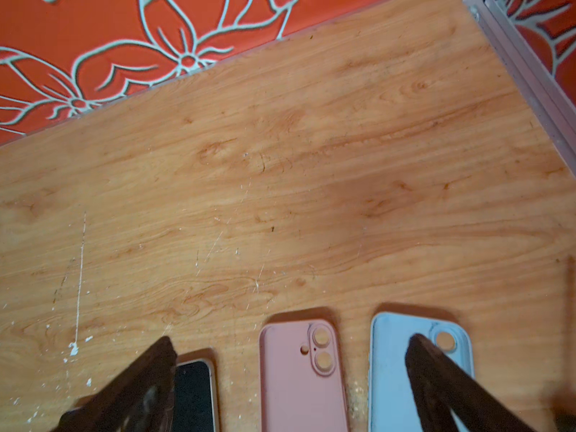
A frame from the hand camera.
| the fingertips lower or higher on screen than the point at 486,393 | higher |
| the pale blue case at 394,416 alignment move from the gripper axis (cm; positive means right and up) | +8.2, -13.4 |
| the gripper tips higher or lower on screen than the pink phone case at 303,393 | higher |
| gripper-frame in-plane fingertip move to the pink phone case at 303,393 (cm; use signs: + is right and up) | +1.2, -14.1 |
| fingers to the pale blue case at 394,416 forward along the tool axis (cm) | 3.9 |
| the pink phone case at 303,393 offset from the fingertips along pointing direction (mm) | 59 |
